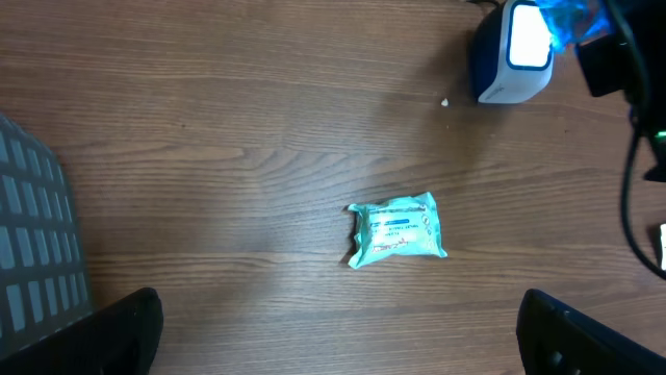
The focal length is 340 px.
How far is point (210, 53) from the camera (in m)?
0.415
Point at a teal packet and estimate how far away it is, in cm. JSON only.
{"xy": [399, 230], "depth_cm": 39.2}
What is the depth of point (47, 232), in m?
0.267
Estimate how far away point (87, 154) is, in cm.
36.7
